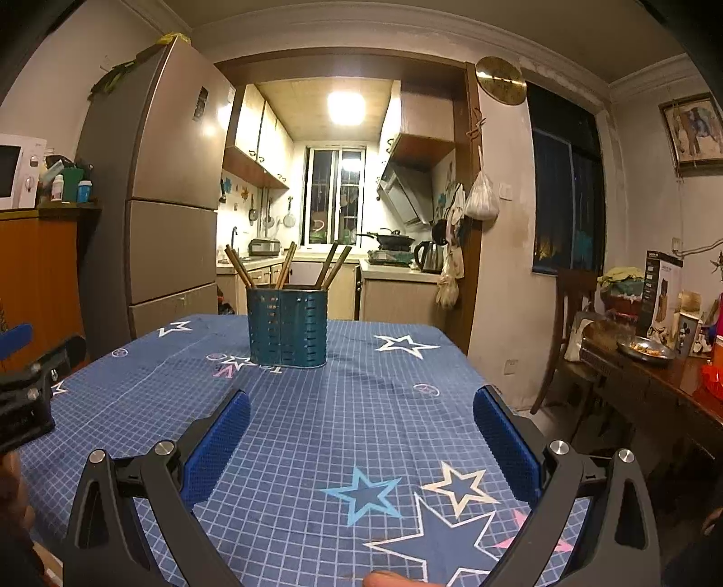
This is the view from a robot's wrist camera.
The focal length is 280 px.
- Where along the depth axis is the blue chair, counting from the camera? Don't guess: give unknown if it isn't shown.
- unknown
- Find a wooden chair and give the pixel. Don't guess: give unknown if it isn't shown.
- (x=567, y=323)
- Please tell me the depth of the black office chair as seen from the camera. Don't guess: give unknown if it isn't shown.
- unknown
